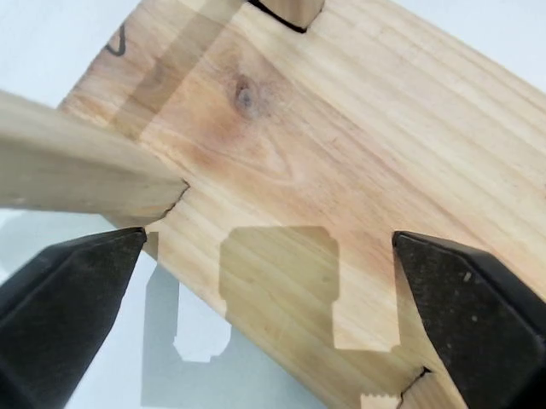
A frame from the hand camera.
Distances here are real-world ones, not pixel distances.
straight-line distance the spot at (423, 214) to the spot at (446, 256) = 0.04 metres.
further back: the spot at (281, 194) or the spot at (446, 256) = The spot at (281, 194).
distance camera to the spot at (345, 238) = 0.11 metres.
